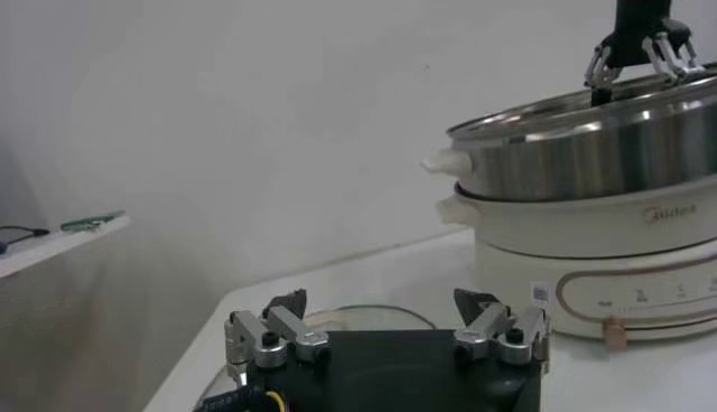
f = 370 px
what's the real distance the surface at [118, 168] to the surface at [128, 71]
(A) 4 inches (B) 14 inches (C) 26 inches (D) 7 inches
D
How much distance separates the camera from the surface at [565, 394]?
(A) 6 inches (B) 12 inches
B
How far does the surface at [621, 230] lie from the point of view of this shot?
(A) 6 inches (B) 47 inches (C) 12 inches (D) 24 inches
C
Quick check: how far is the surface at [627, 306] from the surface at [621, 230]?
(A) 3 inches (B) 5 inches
A
